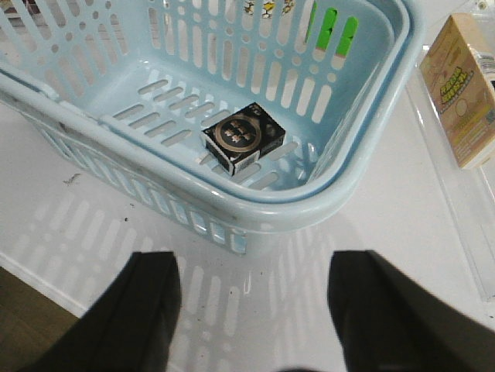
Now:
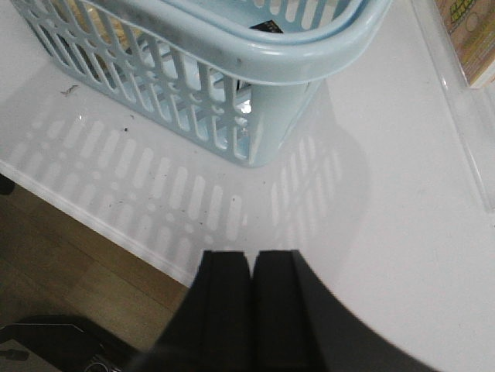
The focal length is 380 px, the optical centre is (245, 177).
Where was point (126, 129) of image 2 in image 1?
[126, 219]
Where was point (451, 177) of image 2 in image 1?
[446, 263]
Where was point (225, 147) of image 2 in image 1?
[223, 242]
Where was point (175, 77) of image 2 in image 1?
hidden
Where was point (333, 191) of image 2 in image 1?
hidden
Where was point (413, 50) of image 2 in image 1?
[405, 129]
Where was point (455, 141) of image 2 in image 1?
[448, 224]
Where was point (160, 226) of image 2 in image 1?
hidden
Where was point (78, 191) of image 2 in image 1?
[78, 285]
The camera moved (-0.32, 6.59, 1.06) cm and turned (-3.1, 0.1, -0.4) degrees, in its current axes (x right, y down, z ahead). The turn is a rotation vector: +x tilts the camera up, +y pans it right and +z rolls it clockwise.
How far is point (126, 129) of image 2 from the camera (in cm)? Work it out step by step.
In image 1: (126, 219)
Lens distortion: small
Corrected for the turn = (126, 219) rotated by (3.1, -0.1, 0.4) degrees = (126, 197)
Shift in y = 197 - 129 = 68 px
Pixels from centre = 197 - 177 = 20 px
Depth = (focal length * move down - pixels from centre * move ahead) / shift = (380 * 6.59 - 20 * 1.06) / 68 = (2504.2 - 21.2) / 68 = 2483 / 68 = 36.5 cm
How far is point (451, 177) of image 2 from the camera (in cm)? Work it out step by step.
In image 1: (446, 263)
Lens distortion: small
Corrected for the turn = (446, 263) rotated by (3.1, -0.1, 0.4) degrees = (442, 243)
Shift in y = 243 - 177 = 66 px
Pixels from centre = 243 - 177 = 66 px
Depth = (focal length * move down - pixels from centre * move ahead) / shift = (380 * 6.59 - 66 * 1.06) / 66 = (2504.2 - 69.96) / 66 = 2434.24 / 66 = 36.9 cm
